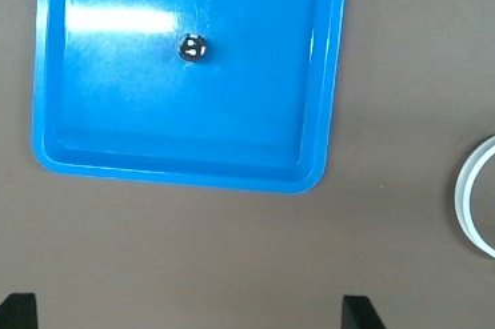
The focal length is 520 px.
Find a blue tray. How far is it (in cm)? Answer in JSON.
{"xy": [186, 71], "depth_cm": 60.0}
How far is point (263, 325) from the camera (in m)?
0.645
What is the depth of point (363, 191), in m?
0.622
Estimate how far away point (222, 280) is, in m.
0.636
